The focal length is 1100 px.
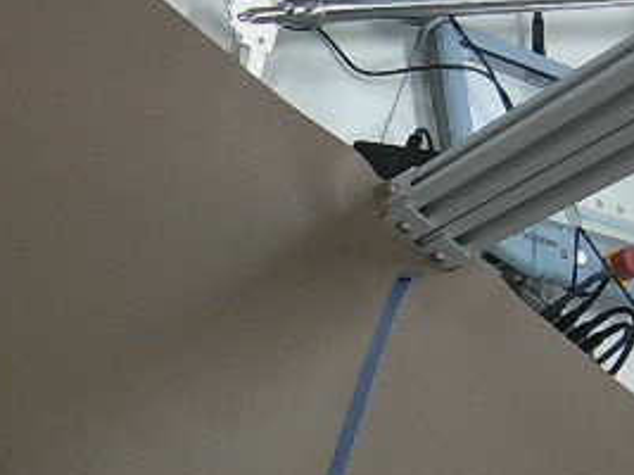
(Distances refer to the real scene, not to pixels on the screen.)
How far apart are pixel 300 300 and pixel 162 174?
109mm

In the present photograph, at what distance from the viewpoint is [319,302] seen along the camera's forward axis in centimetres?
65.8

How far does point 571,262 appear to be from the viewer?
95.5cm

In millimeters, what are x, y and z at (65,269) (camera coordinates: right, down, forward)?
(-128, 16, 556)

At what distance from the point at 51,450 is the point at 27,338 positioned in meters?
0.056

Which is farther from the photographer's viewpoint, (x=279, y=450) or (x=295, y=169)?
(x=295, y=169)

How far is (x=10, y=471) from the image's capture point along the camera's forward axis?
493 mm

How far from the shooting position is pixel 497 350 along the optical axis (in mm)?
744

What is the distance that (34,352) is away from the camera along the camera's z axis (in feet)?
1.724

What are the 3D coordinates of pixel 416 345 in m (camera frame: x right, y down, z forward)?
(0.062, 0.068, 0.697)

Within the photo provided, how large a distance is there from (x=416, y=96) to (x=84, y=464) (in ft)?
1.759

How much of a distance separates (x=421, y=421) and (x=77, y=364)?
0.765ft

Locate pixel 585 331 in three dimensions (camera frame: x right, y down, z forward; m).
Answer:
(0.213, 0.076, 0.906)

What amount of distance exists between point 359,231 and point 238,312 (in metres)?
0.120

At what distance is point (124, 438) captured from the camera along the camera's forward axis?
0.538m

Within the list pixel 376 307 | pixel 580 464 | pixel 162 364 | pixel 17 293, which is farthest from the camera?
pixel 580 464

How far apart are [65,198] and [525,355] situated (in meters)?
0.345

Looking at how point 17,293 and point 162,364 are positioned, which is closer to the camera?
point 17,293

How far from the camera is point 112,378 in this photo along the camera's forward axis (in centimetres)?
54.7

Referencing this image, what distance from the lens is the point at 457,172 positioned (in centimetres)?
67.3

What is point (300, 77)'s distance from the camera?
888 mm

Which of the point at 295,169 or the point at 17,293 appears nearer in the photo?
the point at 17,293

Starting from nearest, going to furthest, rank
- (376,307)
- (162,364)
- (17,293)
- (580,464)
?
(17,293) < (162,364) < (376,307) < (580,464)
